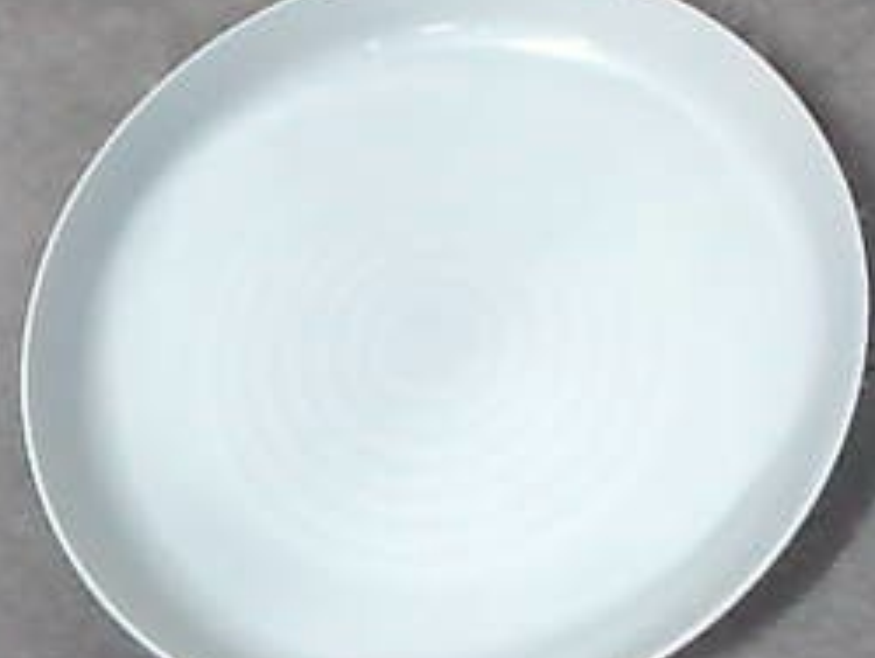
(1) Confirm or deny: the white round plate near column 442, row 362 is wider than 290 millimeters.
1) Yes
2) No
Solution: 2
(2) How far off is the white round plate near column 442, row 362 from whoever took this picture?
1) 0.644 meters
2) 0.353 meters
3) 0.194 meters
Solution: 2
